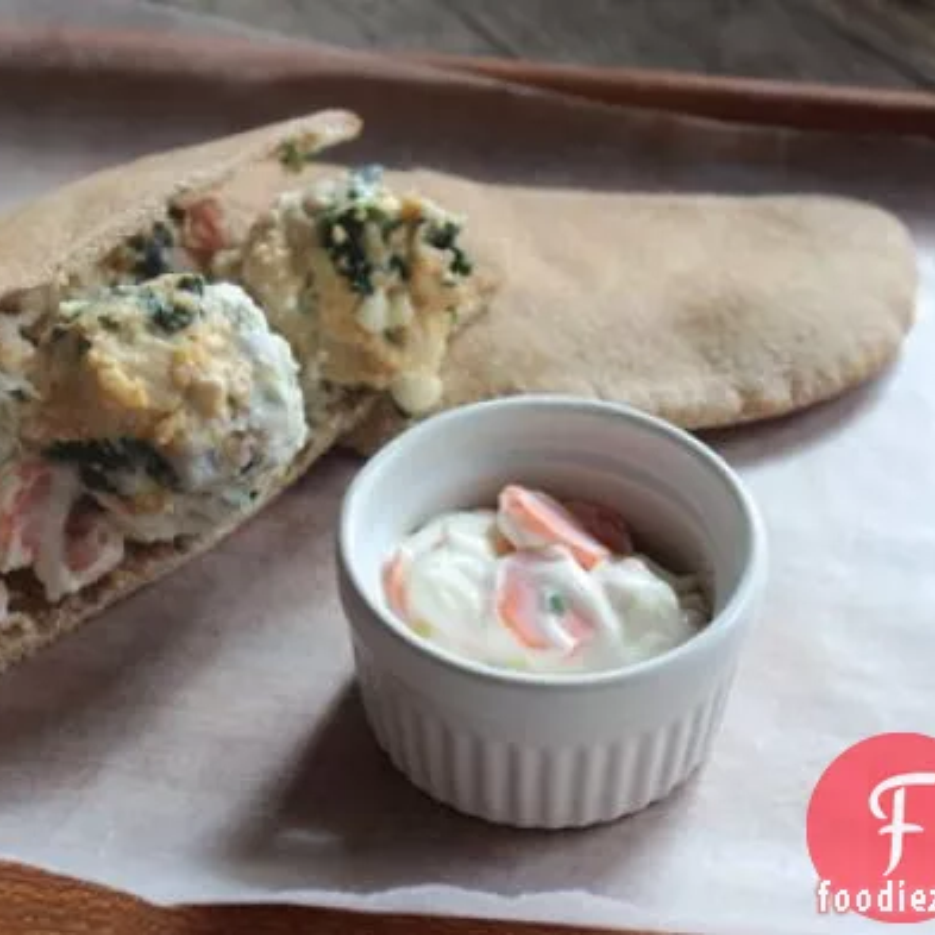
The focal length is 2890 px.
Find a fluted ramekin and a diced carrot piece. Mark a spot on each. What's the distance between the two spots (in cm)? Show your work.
Fluted ramekin: at (548, 714), depth ≈ 47.3 cm
Diced carrot piece: at (550, 524), depth ≈ 50.5 cm
Difference across the image ≈ 3.1 cm
Depth difference = 50.5 - 47.3 = 3.2 cm
Total distance = √(difference across the image² + depth difference²) = √(3.1² + 3.2²) = 4.5 cm
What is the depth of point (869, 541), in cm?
54.6
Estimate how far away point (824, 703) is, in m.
0.51
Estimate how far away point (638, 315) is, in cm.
58.1
